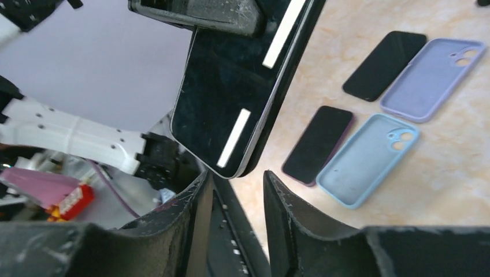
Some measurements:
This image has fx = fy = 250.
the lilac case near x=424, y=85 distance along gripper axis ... 229 mm.
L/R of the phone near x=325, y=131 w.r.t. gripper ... Right.
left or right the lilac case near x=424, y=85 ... Right.
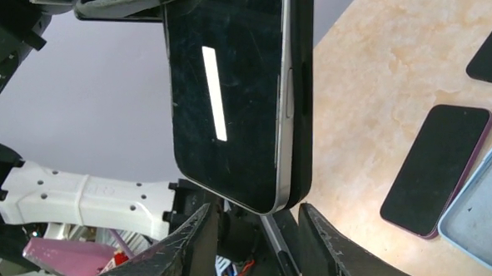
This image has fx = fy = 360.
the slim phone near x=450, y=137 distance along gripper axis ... 183 mm.
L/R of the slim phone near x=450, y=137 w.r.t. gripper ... Right.
